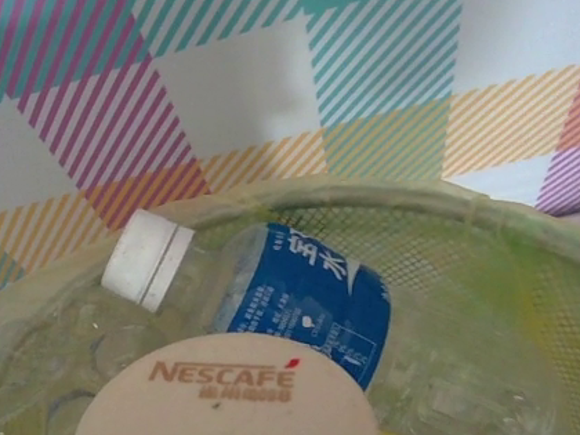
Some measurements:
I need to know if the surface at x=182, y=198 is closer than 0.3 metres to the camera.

Nope

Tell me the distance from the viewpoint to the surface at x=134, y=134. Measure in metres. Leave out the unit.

0.347

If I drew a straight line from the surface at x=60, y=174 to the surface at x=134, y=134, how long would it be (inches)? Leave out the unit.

2.5

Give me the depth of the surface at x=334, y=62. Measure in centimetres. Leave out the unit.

33.4

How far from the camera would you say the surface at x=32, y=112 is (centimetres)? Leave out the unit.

31.7

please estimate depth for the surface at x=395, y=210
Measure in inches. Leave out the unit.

7.8

